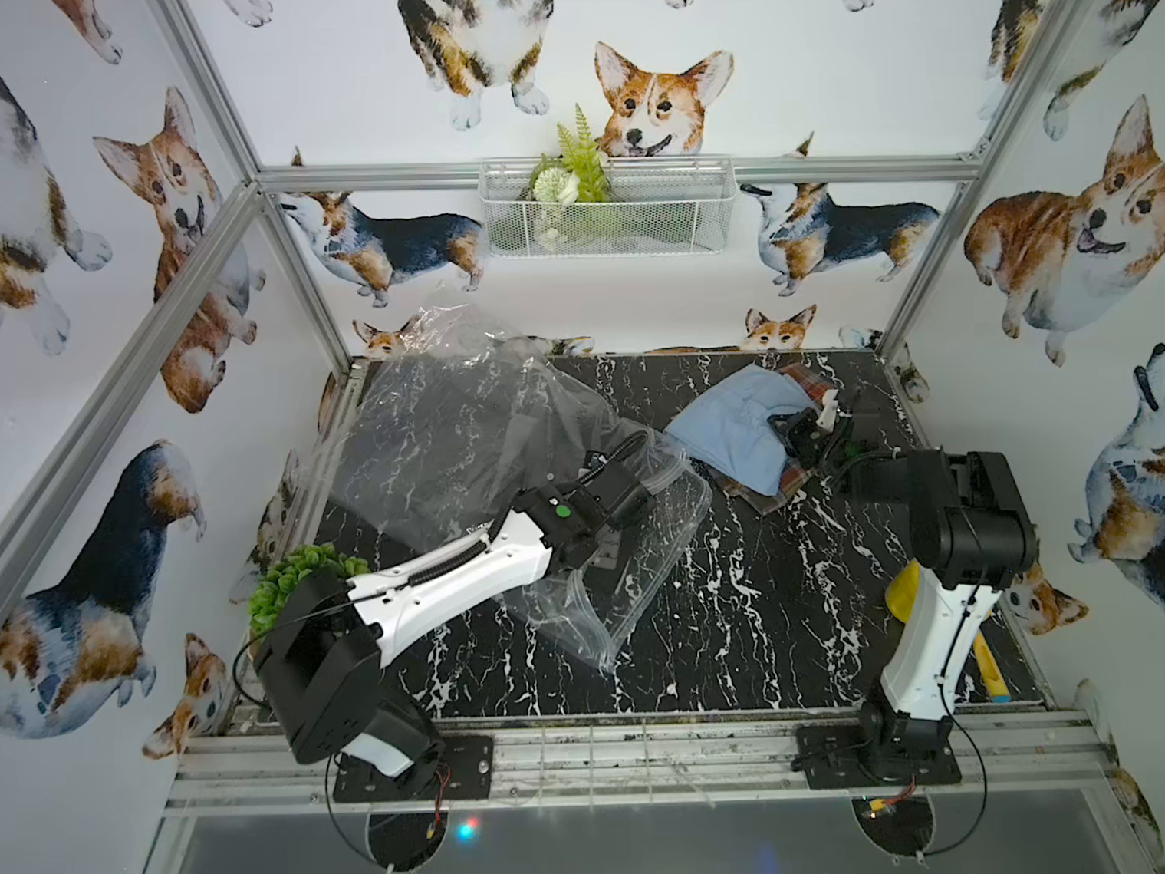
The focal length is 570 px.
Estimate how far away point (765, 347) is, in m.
1.284
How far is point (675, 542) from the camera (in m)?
0.957
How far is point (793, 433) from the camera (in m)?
0.949
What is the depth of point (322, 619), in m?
0.480
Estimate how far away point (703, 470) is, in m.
1.050
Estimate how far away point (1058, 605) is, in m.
0.843
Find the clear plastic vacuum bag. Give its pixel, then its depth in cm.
(468, 414), 114.8 cm
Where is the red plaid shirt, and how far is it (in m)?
(816, 389), 1.141 m
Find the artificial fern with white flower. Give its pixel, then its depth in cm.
(567, 186), 83.0 cm
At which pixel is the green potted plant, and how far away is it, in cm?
(322, 558), 75.9 cm
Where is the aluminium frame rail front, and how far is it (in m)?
(1057, 755), 0.777 m
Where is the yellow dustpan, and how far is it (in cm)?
(988, 671), 81.6 cm
